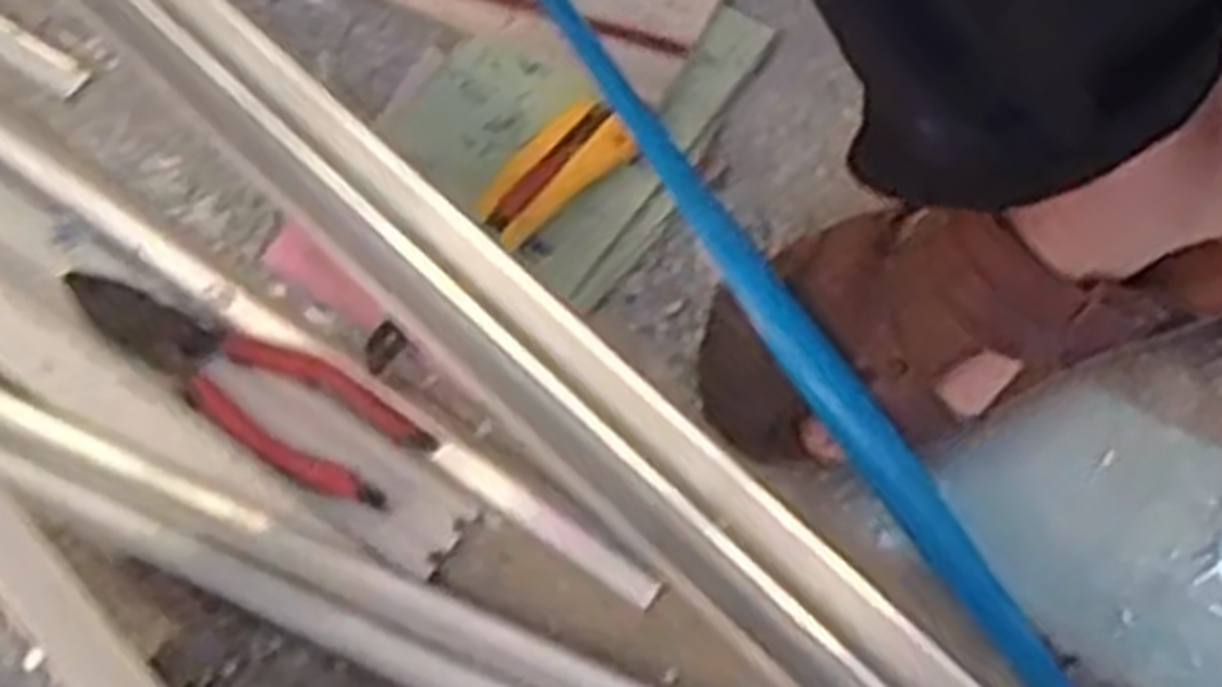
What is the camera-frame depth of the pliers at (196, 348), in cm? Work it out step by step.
Edges: (64, 282), (384, 495)
Real size parallel to the image plane ≈ 16.3 cm
Apparent size = sqrt((384 - 64)^2 + (495 - 282)^2) = 384 px
Focal length ≈ 1540 px
Depth = focal length * real size / apparent size = 1540 * 16.3 / 384 = 65.4 cm
